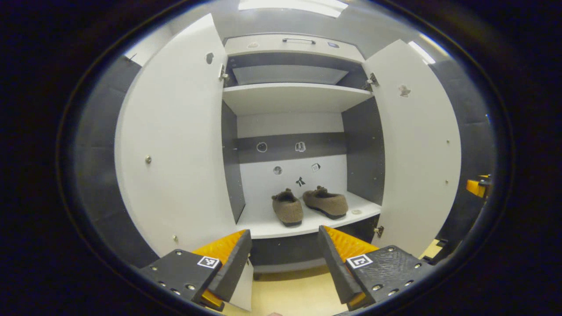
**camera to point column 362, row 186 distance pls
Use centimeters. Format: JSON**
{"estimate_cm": 53.9}

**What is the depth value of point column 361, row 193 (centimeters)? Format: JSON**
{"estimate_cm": 54.7}

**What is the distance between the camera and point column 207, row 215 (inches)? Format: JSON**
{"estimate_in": 8.7}

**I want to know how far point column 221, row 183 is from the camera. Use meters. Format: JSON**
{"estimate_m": 0.326}

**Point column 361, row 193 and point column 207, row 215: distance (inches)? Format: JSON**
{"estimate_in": 23.8}

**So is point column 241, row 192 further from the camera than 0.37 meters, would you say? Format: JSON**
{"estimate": true}

